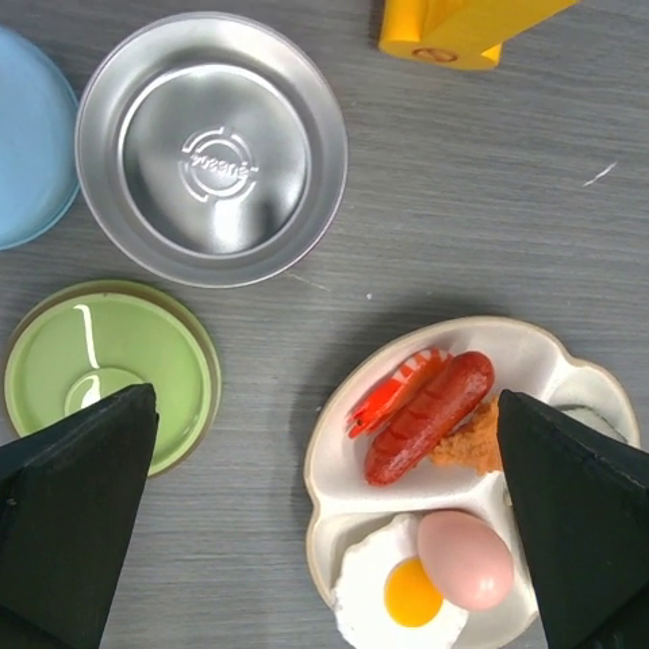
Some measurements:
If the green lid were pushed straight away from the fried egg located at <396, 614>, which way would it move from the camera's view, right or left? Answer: left
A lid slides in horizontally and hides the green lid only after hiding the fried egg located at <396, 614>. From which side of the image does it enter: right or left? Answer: right
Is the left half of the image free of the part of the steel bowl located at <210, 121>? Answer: no
